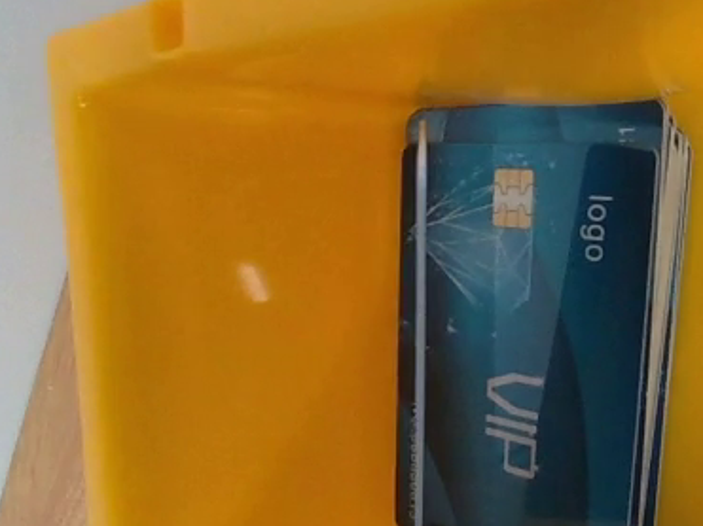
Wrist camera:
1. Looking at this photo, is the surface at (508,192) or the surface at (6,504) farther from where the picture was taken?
The surface at (6,504).
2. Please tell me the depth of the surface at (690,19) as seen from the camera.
0.080 m.
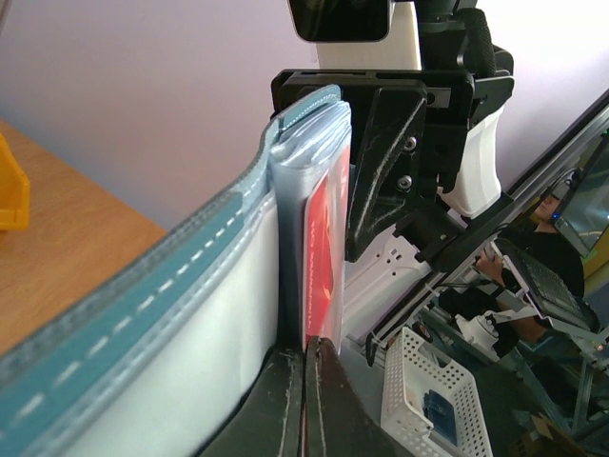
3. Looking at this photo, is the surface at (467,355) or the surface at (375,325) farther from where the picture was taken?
The surface at (467,355).
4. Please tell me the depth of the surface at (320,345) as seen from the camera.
0.087 m.
